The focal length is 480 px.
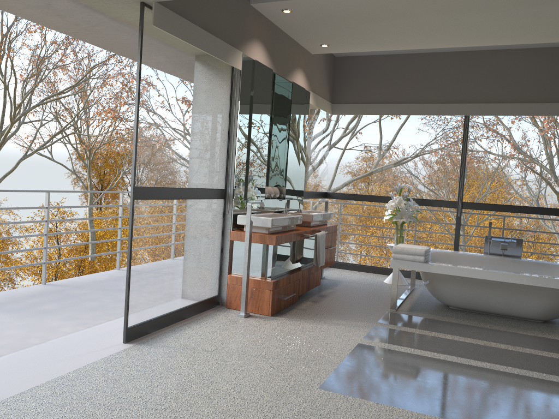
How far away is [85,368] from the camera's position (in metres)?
2.86

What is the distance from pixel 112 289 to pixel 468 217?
3436cm

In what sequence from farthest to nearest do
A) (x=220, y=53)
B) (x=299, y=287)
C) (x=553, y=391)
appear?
(x=299, y=287) → (x=220, y=53) → (x=553, y=391)

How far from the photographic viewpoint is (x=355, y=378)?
2972mm

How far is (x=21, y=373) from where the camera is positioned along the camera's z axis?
2.74 metres

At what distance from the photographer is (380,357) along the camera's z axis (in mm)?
3377

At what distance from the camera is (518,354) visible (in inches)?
143

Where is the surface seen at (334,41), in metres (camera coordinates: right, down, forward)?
(0.62, -1.82, 5.39)

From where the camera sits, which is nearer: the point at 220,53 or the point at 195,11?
the point at 195,11

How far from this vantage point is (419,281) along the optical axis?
249 inches

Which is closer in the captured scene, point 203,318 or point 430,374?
point 430,374

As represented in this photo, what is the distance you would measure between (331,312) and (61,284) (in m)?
2.73

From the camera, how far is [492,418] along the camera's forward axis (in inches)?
101

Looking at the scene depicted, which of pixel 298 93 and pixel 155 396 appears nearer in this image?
pixel 155 396

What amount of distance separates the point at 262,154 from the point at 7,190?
7.80 feet

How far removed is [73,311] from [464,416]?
304 centimetres

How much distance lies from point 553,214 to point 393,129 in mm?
3457

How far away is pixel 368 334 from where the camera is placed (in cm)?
390

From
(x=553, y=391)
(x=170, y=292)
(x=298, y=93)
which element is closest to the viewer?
(x=553, y=391)

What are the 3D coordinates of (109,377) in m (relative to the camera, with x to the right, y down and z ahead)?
(-0.96, 0.99, 2.76)

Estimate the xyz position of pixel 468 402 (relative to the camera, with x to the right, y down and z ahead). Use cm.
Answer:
(107, 112, 274)

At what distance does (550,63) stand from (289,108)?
321cm

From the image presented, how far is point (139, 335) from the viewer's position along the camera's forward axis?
3455 millimetres
